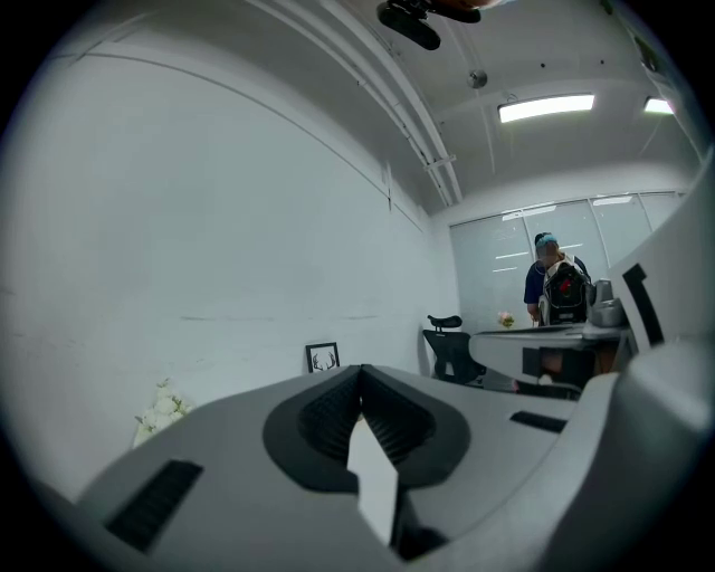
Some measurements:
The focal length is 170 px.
Estimate depth: the surface at 477,183. (Unit: meters) Use a full sentence.
The depth at the surface at 477,183 is 2.10 m.
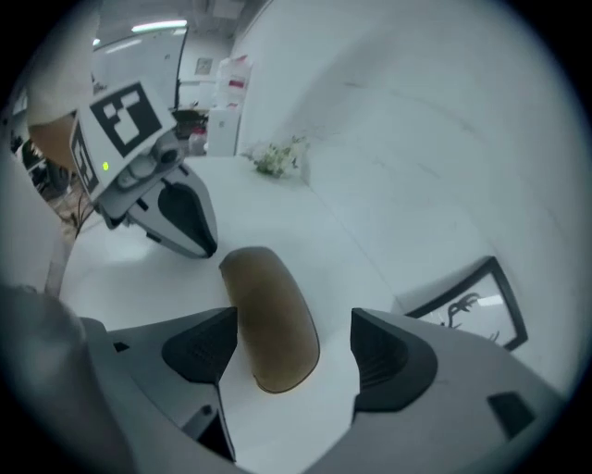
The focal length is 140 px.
Estimate depth: the surface at 310,263. (Unit: meters) Use a full sentence.
The depth at the surface at 310,263 is 0.25 m.
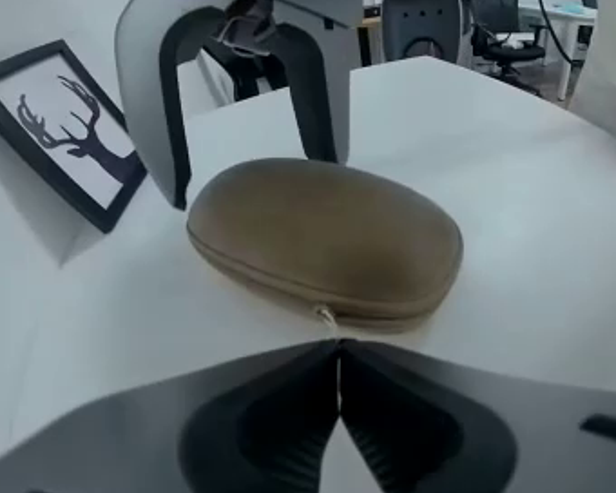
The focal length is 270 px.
Estimate depth: the surface at 488,69. (Unit: meters) Use a full sentence.
The depth at the surface at 488,69 is 1.75 m.
